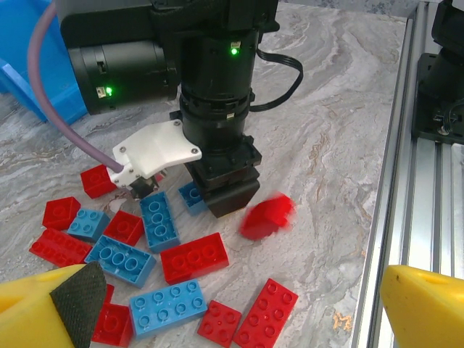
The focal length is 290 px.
If the image were flipped so that left becomes right, which side of the blurred red lego seen at x=267, y=216 would the aluminium rail seen at x=406, y=145 be on, left or right? left
In this frame rotated by 180 degrees, is the aluminium rail seen at x=406, y=145 to the left or right of the blurred red lego seen at x=267, y=216? left
